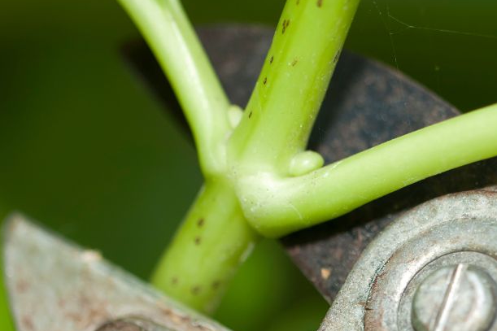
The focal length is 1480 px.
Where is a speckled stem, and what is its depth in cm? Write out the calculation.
Pixel: (206, 249)
Opposite edges: (182, 302), (232, 187)
Size in the image = sqrt((232 - 182)**2 + (302 - 187)**2) = 125 px
True size ~ 1.5 cm
Distance = focal length * true size / size in the image = 1480 * 1.5 / 125 = 17.8 cm
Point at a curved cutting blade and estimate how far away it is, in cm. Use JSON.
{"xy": [83, 307], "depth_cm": 17.2}
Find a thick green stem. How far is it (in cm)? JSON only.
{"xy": [411, 160], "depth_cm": 15.4}
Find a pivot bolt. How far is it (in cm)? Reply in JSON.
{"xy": [455, 307], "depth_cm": 15.5}
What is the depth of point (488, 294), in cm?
15.5
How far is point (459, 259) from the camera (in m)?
0.158
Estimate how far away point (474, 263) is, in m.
0.157
